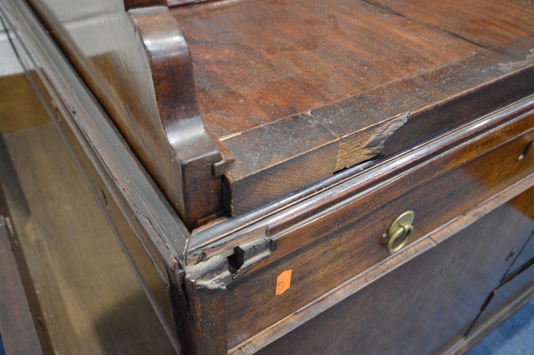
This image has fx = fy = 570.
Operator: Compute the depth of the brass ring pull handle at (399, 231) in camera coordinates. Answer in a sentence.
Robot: That's 51.4cm.
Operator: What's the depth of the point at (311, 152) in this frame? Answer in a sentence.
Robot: I'd say 39.9cm.
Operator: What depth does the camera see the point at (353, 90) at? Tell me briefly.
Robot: Around 45.9cm.
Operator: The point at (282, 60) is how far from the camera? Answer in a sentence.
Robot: Its depth is about 49.5cm.
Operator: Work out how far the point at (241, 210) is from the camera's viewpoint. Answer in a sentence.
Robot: The point at (241, 210) sits about 39.3cm away.
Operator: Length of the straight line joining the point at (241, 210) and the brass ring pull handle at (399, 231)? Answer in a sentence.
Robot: I'd say 18.4cm.
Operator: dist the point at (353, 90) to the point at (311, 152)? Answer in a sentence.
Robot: It's about 8.7cm.
